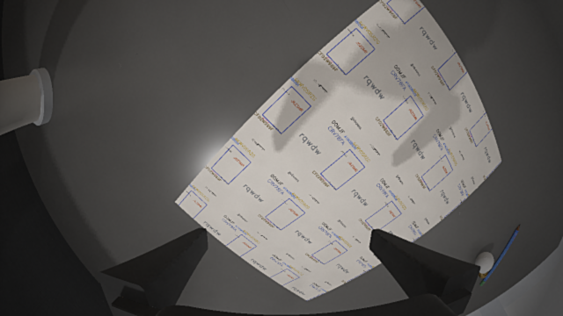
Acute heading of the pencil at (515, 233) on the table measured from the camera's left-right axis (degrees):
87°
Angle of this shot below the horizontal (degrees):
69°
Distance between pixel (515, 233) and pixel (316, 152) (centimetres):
35 centimeters
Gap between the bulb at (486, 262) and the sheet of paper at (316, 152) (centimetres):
12 centimeters
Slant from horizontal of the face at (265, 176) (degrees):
0°
